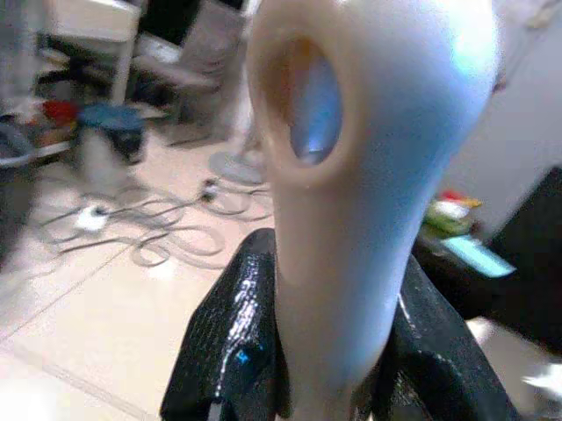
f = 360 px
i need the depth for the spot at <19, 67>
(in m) 0.888 metres
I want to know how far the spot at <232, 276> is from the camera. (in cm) 6.8 centimetres
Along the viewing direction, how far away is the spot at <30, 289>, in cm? 91.4 centimetres
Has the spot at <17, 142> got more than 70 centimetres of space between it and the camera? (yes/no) yes
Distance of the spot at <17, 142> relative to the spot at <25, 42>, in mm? 282 millimetres
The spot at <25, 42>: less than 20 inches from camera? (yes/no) no
